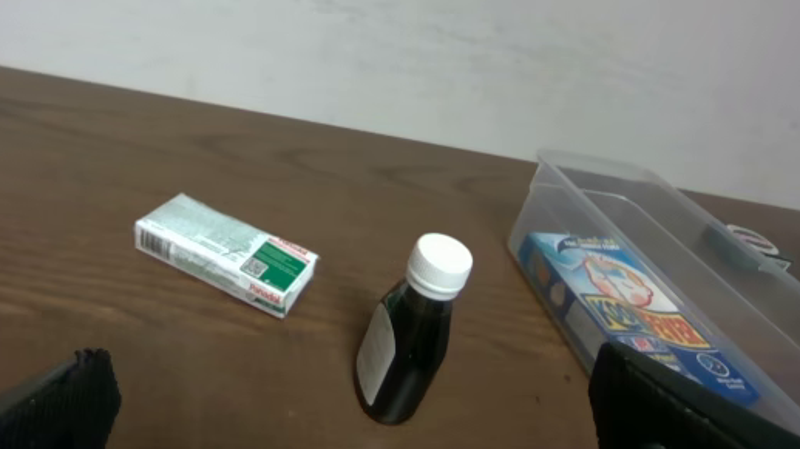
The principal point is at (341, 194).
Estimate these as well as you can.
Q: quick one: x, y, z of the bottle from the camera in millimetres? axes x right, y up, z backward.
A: (33, -77, -261)
